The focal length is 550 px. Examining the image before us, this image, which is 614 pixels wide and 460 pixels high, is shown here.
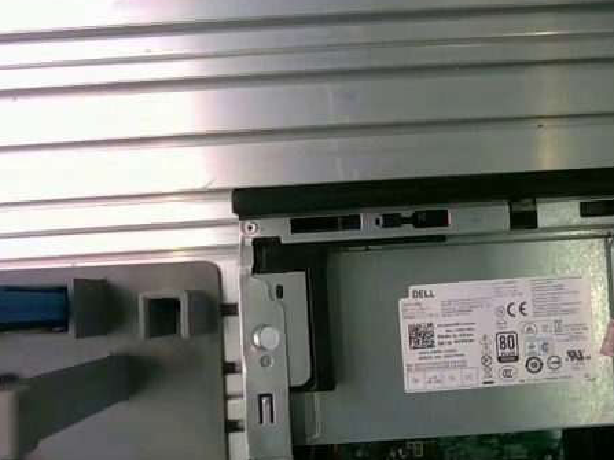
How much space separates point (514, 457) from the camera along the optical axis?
33.3 centimetres

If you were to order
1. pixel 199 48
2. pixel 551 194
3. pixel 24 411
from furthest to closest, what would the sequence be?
pixel 199 48 → pixel 24 411 → pixel 551 194

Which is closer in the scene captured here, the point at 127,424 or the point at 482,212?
the point at 482,212

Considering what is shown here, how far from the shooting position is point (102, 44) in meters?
0.403

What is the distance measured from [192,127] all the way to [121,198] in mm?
70

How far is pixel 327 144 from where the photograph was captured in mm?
384

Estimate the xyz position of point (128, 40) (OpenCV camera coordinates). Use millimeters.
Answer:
(-125, -133, 402)

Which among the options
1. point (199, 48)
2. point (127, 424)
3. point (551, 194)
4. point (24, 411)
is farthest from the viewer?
point (199, 48)

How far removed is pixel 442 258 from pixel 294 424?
0.088 metres

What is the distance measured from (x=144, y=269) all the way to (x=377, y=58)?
0.218m

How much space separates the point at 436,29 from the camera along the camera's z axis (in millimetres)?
387

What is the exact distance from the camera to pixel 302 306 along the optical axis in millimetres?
204

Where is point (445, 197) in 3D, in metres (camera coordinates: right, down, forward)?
(0.053, -0.012, 0.204)

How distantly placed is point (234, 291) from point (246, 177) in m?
0.079

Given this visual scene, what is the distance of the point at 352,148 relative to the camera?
15.06 inches

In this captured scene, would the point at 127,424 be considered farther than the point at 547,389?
Yes

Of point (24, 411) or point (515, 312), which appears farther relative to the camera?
point (24, 411)

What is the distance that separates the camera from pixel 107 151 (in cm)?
39.5

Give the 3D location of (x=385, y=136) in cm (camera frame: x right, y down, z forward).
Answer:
(5.5, -6.5, 38.2)

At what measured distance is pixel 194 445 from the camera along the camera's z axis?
36.2 centimetres

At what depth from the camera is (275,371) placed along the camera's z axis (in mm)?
200

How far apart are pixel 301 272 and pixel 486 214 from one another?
2.91 inches

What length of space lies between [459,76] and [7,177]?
324mm
